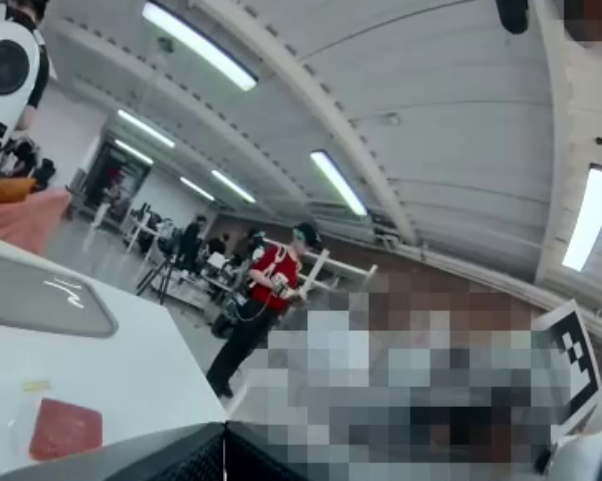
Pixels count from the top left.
Input: Measure the straight-line distance from the point near [65, 432] to pixel [116, 75]. I need it in m. Roughly is fine. Digits only.
Output: 5.1
Input: What's the range from the camera to pixel [164, 209], in m? Roughly is fine. Digits only.
Output: 4.5
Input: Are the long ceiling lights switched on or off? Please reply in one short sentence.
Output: The long ceiling lights are switched on.
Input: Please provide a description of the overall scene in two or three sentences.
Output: The photo shows a large indoor workspace with a pale, beamed ceiling and long light fixtures, viewed at a tilt. A white table with a grey, rounded-corner item and a flat reddish item occupies the lower left, while a person in a red top stands beyond it and further people and equipment appear in the background. Part of the lower right is obscured by pixelation.
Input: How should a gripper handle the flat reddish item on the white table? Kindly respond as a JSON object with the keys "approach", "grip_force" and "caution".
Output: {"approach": "Descend slowly from above and grasp it by opposite edges", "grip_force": "gentle", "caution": "Its material is uncertain and it may be soft, so avoid squeezing it hard"}
Input: What's the as-the-crow-flies distance from pixel [164, 209] to pixel [214, 443], in m? Roughly is fine. Digits only.
Output: 5.1
